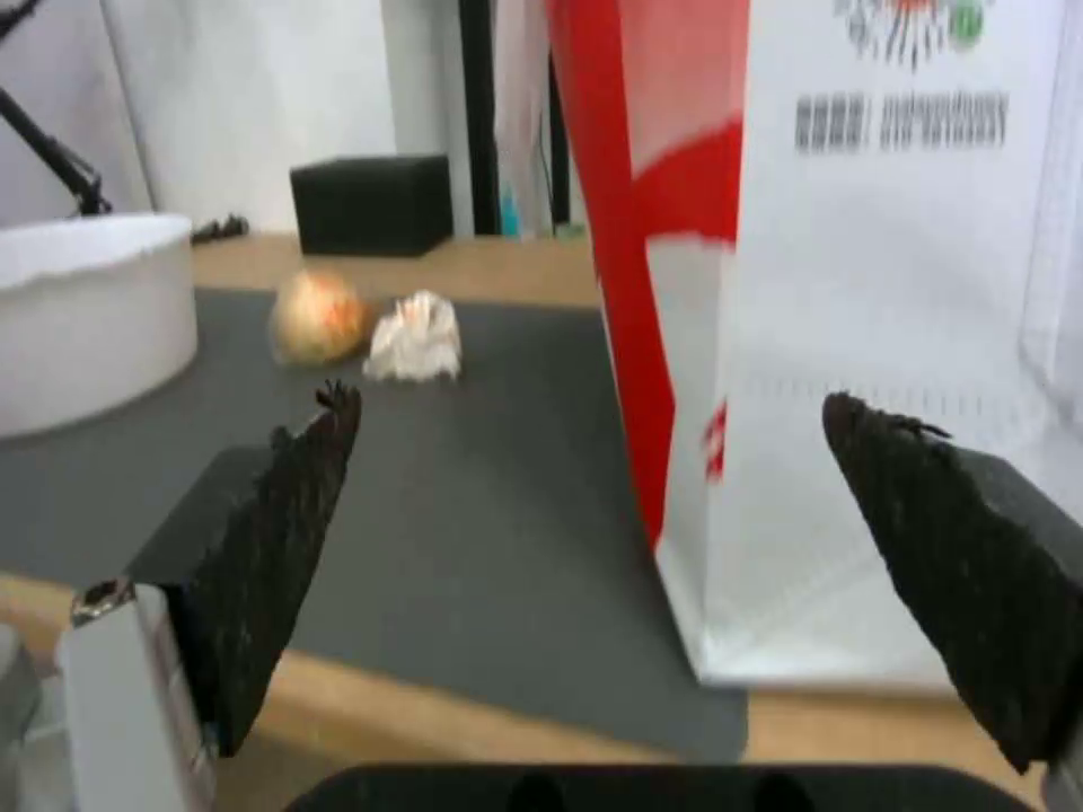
required jaw opening for the white napkin: 7.4 centimetres
range to the white napkin: 48.1 centimetres
